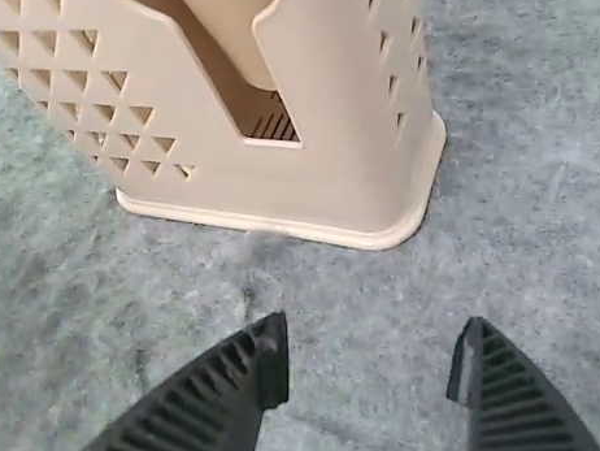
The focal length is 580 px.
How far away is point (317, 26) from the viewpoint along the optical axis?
147 millimetres

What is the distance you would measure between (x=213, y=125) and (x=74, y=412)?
11.6 cm

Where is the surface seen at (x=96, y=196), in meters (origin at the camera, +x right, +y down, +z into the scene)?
(-0.095, -0.013, 0.279)

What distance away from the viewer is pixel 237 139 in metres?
0.194

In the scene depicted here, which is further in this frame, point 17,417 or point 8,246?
point 8,246

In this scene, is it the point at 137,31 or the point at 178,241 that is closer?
the point at 137,31

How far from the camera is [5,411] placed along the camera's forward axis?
227 mm

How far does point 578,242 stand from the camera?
0.197 meters

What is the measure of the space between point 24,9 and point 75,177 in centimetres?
12.0

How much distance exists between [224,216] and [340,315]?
6.9 cm

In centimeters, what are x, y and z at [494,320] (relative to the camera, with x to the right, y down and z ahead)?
(6.4, 3.1, 19.1)

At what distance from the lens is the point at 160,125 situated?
206 millimetres

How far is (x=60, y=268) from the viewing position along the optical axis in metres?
0.260

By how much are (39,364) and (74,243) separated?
0.056 metres

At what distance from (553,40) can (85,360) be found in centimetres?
23.4

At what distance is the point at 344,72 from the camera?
15.9 cm

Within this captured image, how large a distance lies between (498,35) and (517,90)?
3.6 centimetres

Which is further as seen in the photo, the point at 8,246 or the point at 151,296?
the point at 8,246

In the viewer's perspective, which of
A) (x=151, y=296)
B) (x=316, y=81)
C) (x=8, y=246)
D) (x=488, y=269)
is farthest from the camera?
(x=8, y=246)

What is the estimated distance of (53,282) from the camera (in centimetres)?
25.6

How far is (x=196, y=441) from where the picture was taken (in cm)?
9.1

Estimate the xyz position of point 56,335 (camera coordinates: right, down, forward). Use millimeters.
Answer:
(-97, 44, 239)

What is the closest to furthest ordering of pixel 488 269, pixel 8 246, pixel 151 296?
pixel 488 269 → pixel 151 296 → pixel 8 246
